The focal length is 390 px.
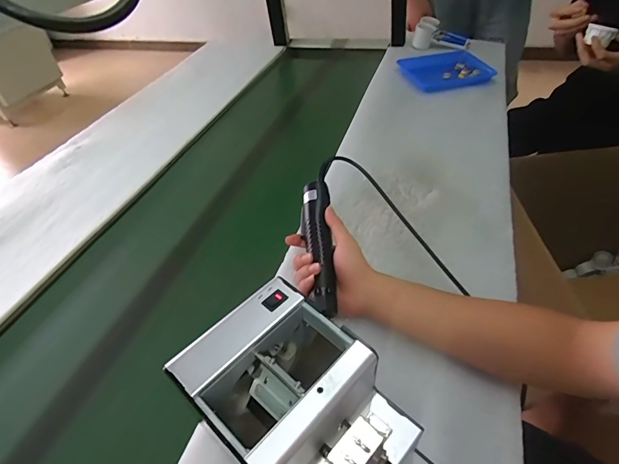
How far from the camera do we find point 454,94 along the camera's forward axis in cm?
93.8

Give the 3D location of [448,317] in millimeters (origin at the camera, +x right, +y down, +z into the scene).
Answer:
(165, 101, 454)

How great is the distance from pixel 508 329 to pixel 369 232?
242 mm

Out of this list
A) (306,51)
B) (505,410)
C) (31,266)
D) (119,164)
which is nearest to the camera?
(505,410)

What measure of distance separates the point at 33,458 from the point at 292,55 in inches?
45.61

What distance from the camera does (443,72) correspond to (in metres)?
0.976

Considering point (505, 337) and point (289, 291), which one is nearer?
point (289, 291)

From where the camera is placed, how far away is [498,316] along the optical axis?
43.4 centimetres

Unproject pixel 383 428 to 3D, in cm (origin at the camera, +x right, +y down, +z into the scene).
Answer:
(6.5, 17.2, 34.0)

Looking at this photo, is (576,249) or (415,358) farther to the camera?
(576,249)

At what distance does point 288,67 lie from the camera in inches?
49.54

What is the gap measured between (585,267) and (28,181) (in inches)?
55.93

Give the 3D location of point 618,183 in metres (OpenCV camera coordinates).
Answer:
(0.760, -0.118, 0.919)

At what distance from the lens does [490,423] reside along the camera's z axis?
0.403 m

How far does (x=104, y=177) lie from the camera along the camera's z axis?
0.810 metres

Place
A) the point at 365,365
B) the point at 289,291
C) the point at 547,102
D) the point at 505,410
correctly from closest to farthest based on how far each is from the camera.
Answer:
the point at 365,365, the point at 289,291, the point at 505,410, the point at 547,102

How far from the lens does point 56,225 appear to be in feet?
2.324

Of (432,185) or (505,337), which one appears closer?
(505,337)

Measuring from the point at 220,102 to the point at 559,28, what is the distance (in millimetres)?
897

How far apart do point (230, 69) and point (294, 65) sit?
20.2 centimetres

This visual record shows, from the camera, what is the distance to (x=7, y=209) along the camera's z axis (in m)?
0.773

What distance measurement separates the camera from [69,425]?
0.551 metres

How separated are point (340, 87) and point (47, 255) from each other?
3.076 ft
